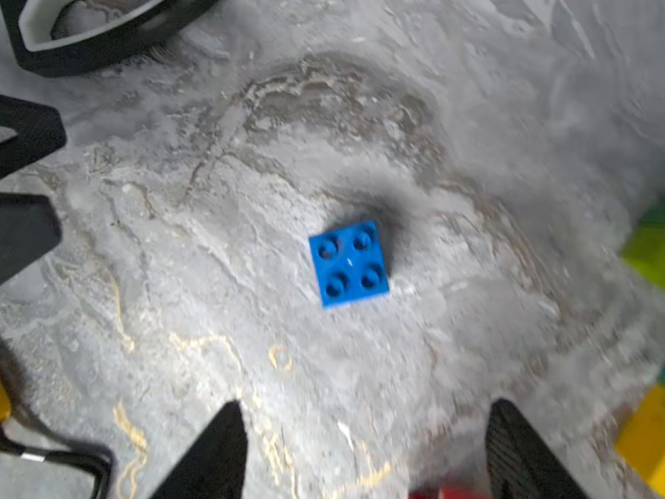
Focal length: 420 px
am I lined up on the blue brick at pixel [347, 251] to within 5 centimeters
True or false?
True
How far forward until the jaws are level with the blue brick at pixel [347, 251]?
About 9.8 centimeters
